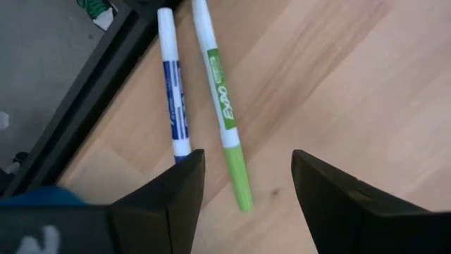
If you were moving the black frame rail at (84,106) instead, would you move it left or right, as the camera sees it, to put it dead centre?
right
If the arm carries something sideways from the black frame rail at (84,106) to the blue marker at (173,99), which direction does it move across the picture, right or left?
right
